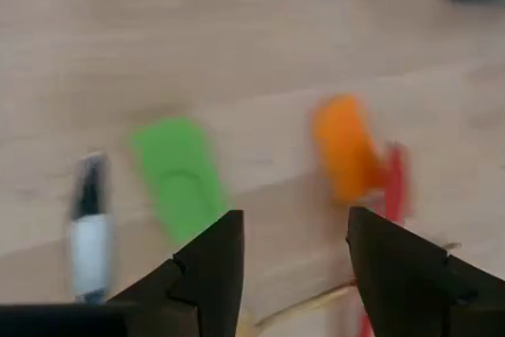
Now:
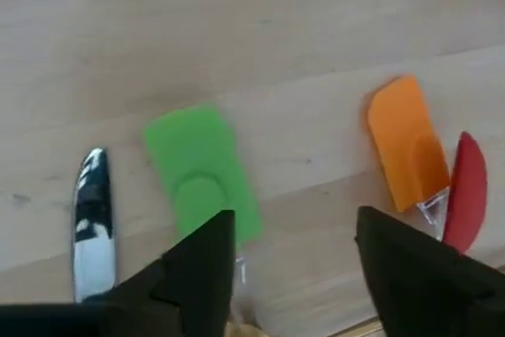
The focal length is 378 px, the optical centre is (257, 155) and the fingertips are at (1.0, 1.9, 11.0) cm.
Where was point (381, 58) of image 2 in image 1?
[324, 81]
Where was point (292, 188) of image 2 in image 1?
[255, 185]
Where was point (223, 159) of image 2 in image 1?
[200, 161]
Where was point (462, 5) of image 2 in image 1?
[389, 38]
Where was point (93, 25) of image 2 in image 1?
[86, 52]
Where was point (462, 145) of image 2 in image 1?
[395, 152]
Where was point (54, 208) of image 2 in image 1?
[53, 200]
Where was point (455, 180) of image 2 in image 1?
[390, 180]
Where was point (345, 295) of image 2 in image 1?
[300, 275]
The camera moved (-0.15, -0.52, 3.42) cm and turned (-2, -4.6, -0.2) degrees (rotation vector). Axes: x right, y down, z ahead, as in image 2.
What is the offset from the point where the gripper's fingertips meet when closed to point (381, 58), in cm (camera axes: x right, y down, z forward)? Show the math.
Same point in image 1: (324, 81)
Lens distortion: small
With the camera's turn undone = (324, 81) rotated by (2, 4.6, 0.2) degrees = (357, 66)
Disparity in x = 357 - 381 = -24 px
Pixels from centre = 357 - 257 = 100 px
Depth = (focal length * move right - pixels from centre * move ahead) / disparity = (378 * (-0.15) - 100 * 3.42) / (-24) = (-56.7 - 342) / (-24) = -398.7 / (-24) = 16.6 cm
Right of the camera = (x - centre x) * depth / focal length = (381 - 257) * 16.6 / 378 = 5.4 cm
Down from the camera = (y - centre y) * depth / focal length = (58 - 155) * 16.6 / 378 = -4.3 cm
Offset = (right, down, depth) - fingertips = (5.4, -4.3, 16.6) - (1.0, 1.9, 11.0) = (4.4, -6.2, 5.6) cm
Is that point where the fingertips would close? no
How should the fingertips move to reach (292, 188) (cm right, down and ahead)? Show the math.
Same point in image 1: (255, 185)
Lens distortion: small
With the camera's turn undone = (255, 185) rotated by (2, 4.6, 0.2) degrees = (285, 172)
Disparity in y = 172 - 188 = -16 px
Pixels from centre = 172 - 155 = 17 px
Depth = (focal length * move down - pixels from centre * move ahead) / disparity = (378 * (-0.52) - 17 * 3.42) / (-16) = (-196.56 - 58.14) / (-16) = -254.7 / (-16) = 15.9 cm
Right of the camera = (x - centre x) * depth / focal length = (292 - 257) * 15.9 / 378 = 1.5 cm
Down from the camera = (y - centre y) * depth / focal length = (188 - 155) * 15.9 / 378 = 1.4 cm
Offset = (right, down, depth) - fingertips = (1.5, 1.4, 15.9) - (1.0, 1.9, 11.0) = (0.5, -0.5, 4.9) cm
Is that point where the fingertips would close? no
